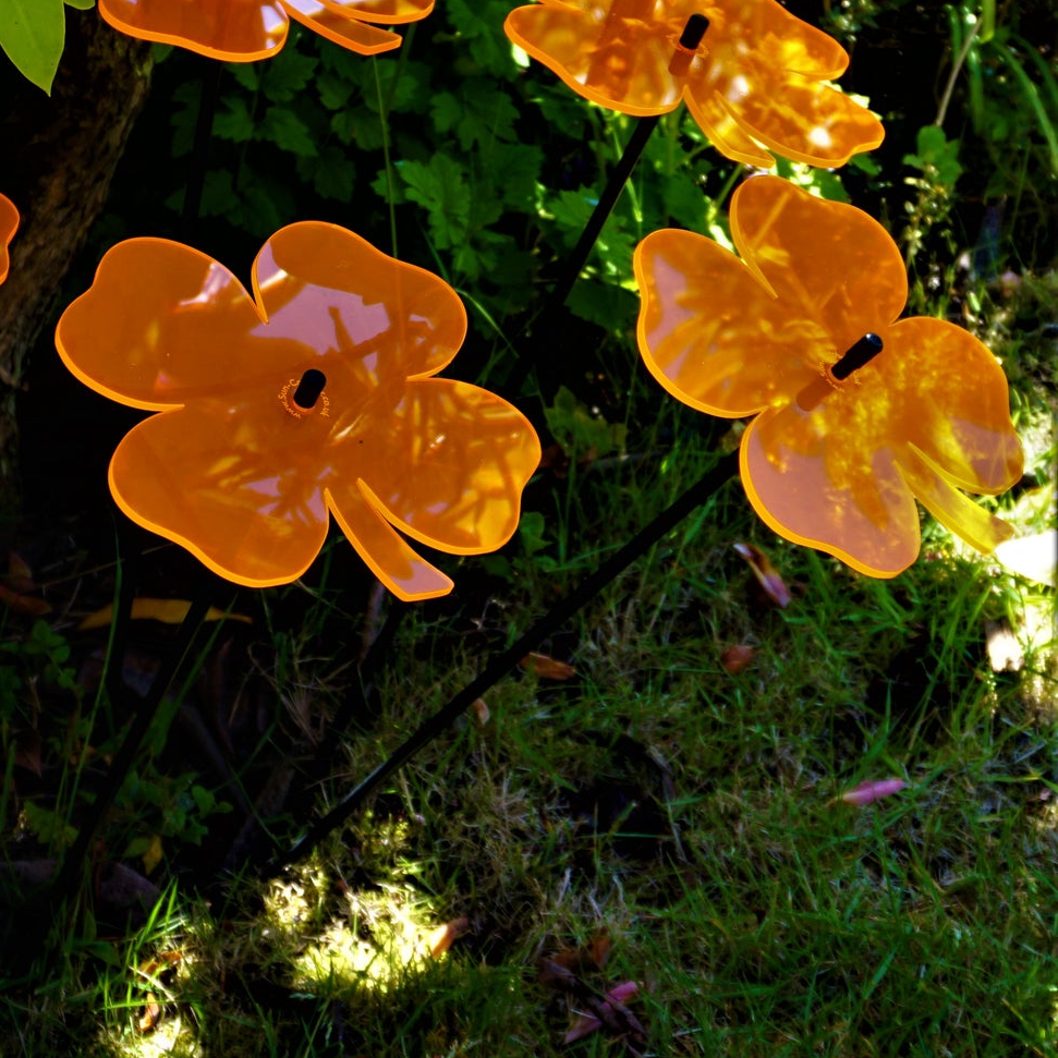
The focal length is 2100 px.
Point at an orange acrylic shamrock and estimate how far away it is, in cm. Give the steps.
Position in the image: (298, 405)
Endpoints: (67, 311), (520, 505)
Size in the image = sqrt((520 - 67)^2 + (505 - 311)^2) = 493 px
Actual size: about 19.8 cm
Distance = focal length * actual size / size in the image = 2100 * 19.8 / 493 = 84.3 cm
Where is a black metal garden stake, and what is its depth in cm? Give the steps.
Position in the image: (513, 654)
Endpoints: (272, 867), (736, 461)
Size in the image = sqrt((736 - 272)^2 + (867 - 461)^2) = 617 px
Actual size: about 27.8 cm
Distance = focal length * actual size / size in the image = 2100 * 27.8 / 617 = 94.6 cm
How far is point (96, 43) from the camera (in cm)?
107.3
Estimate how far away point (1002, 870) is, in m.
1.163
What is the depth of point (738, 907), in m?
1.118
